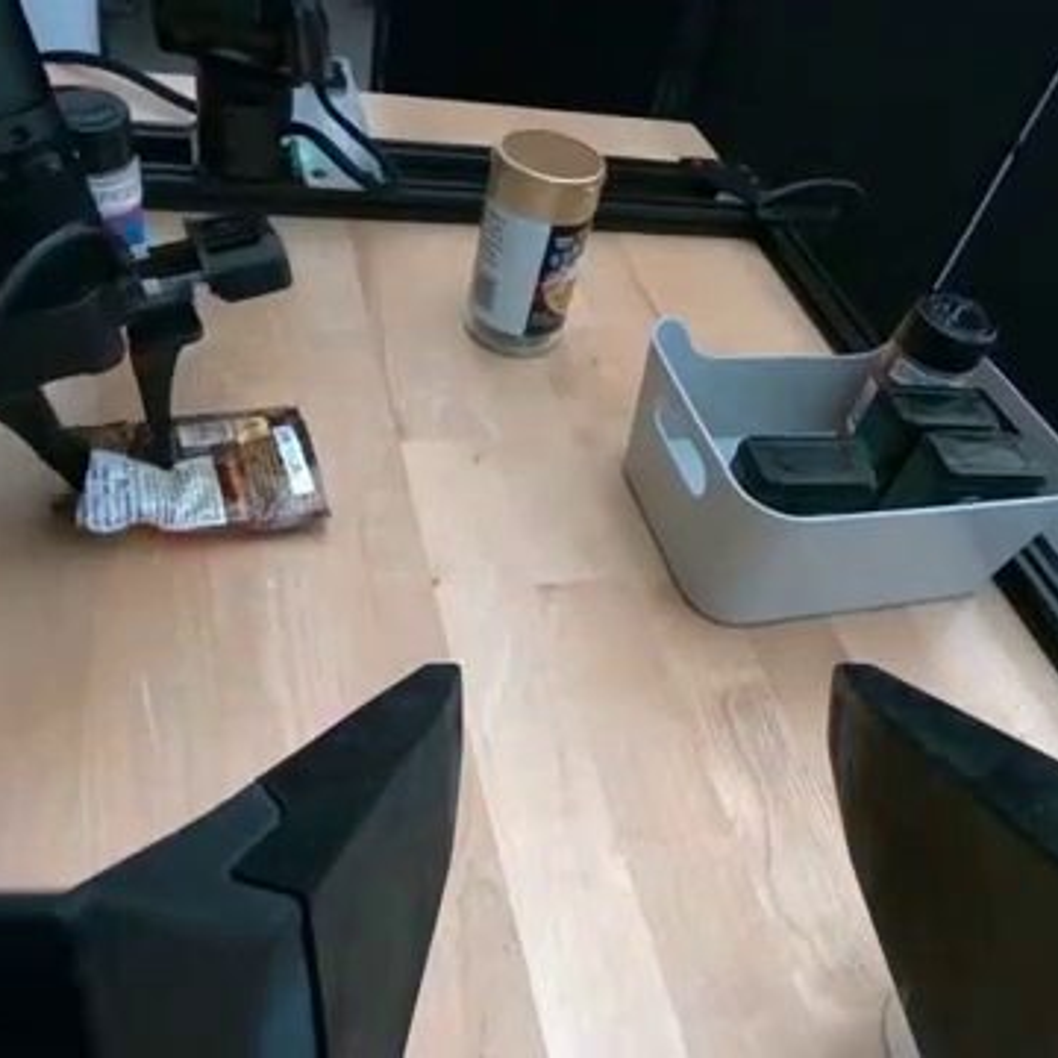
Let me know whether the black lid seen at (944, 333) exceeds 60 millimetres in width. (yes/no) No
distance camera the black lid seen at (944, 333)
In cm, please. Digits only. 46.5
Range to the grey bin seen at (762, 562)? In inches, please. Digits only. 16.4
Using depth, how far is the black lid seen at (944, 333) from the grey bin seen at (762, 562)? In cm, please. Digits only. 15.7
